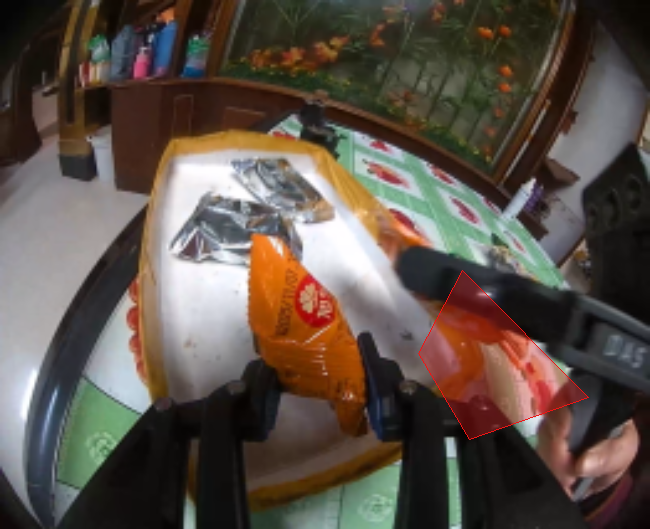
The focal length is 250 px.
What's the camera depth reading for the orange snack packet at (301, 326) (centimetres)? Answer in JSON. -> {"estimate_cm": 9.0}
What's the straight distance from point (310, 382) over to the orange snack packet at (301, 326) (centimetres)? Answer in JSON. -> {"estimate_cm": 2.3}
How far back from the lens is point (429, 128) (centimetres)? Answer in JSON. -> {"estimate_cm": 116.3}
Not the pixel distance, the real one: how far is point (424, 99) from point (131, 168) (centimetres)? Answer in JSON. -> {"estimate_cm": 178.9}
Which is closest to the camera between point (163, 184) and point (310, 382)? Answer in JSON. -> {"estimate": "point (310, 382)"}
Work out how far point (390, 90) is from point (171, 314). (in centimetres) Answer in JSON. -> {"estimate_cm": 144.0}
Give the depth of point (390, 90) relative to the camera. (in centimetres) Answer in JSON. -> {"estimate_cm": 105.0}
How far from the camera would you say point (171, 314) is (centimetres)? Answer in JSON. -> {"estimate_cm": 13.3}
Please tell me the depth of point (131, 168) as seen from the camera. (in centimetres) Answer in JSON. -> {"estimate_cm": 111.0}
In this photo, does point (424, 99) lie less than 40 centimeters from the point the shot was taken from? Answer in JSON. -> {"estimate": false}
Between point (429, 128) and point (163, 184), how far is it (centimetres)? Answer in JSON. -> {"estimate_cm": 145.4}
